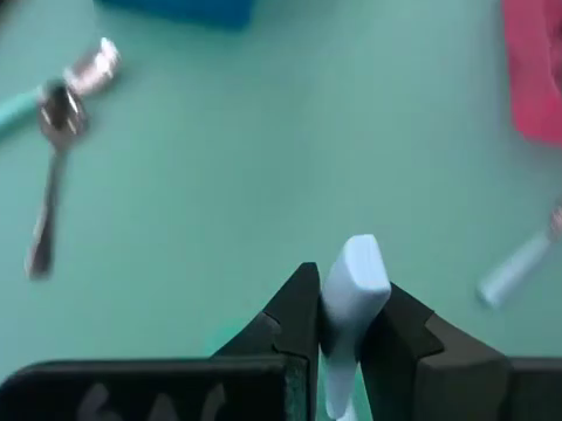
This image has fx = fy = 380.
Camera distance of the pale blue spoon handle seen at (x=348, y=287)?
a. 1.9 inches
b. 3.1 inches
b
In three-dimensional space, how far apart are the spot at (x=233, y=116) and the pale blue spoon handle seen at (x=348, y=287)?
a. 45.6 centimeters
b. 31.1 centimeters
b
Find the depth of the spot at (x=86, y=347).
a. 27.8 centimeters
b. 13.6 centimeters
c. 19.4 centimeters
a
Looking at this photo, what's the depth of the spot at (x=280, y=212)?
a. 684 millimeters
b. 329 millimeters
b
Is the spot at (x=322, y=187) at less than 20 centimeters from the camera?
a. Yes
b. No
b
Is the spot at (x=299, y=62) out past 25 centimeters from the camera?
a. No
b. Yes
b
